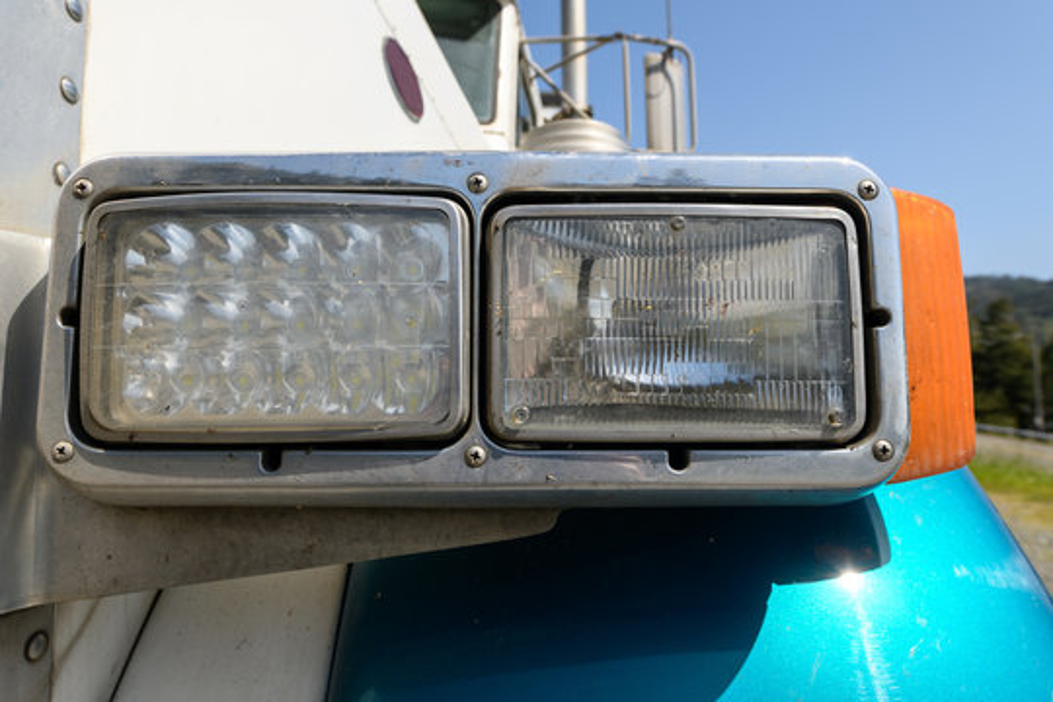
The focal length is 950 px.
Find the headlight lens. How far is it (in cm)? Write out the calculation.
Location: (273, 316)
Edge pixels: (86, 320), (461, 312)
Size in the image = √((461 − 86)² + (320 − 312)²) = 375 px
Physical size ≈ 15.9 cm
Depth = focal length × physical size / size in the image = 950 × 15.9 / 375 = 40.3 cm
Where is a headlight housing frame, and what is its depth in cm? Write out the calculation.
Location: (476, 441)
Edge pixels: (43, 353), (897, 336)
Size in the image = √((897 − 43)² + (353 − 336)²) = 854 px
Physical size ≈ 36.5 cm
Depth = focal length × physical size / size in the image = 950 × 36.5 / 854 = 40.6 cm
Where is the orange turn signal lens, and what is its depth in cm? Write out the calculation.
Location: (936, 338)
Edge pixels: (925, 197), (940, 470)
Size in the image = √((940 − 925)² + (470 − 197)²) = 273 px
Physical size ≈ 12.9 cm
Depth = focal length × physical size / size in the image = 950 × 12.9 / 273 = 44.9 cm
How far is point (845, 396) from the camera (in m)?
0.408
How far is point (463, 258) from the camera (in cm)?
40.8
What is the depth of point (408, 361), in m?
0.406
